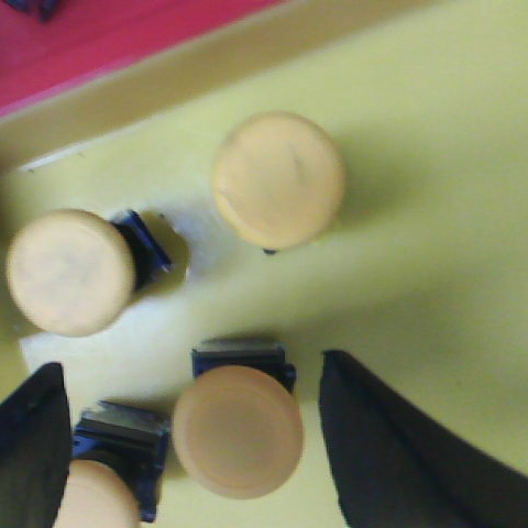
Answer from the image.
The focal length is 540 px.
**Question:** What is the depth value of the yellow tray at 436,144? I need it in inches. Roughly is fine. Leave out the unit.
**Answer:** 9

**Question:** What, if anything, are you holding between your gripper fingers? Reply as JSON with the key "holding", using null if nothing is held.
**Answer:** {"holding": null}

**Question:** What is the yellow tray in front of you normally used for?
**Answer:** Holding and sorting items.

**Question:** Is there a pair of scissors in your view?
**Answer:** No, there are no scissors in view.

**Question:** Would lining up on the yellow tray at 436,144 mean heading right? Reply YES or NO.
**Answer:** YES

